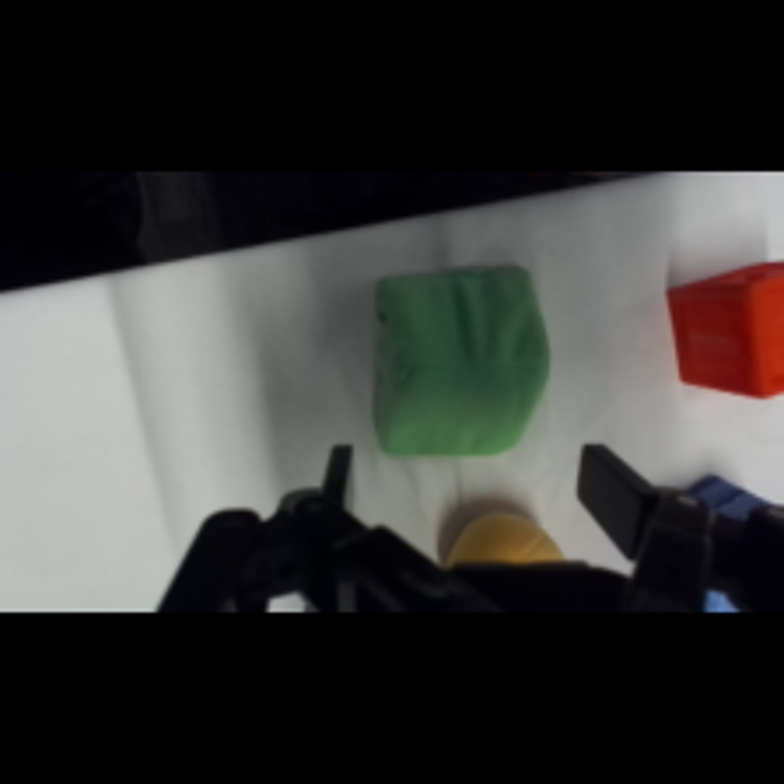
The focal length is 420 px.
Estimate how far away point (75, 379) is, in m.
0.222
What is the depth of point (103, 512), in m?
0.235
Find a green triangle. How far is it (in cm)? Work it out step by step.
Position in the image: (460, 358)
Endpoints: (462, 271), (462, 453)
Size in pixels = 453 − 271 = 182 px
Real size ≈ 9.1 cm
Distance from the camera = focal length × real size ÷ size in pixels = 420 × 9.1 ÷ 182 = 21.0 cm
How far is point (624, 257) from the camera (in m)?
0.233
